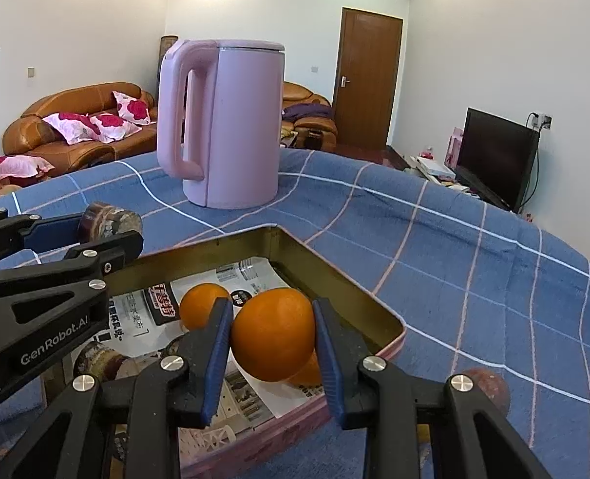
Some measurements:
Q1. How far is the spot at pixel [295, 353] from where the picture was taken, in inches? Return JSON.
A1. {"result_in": 4.0}

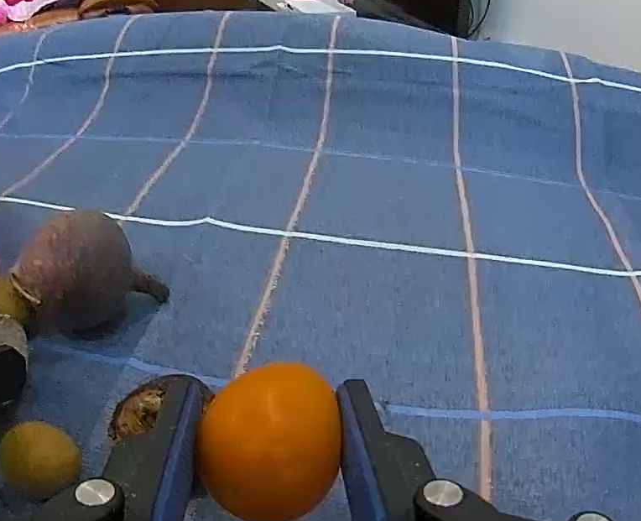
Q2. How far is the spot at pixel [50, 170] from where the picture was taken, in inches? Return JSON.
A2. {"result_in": 11.7}

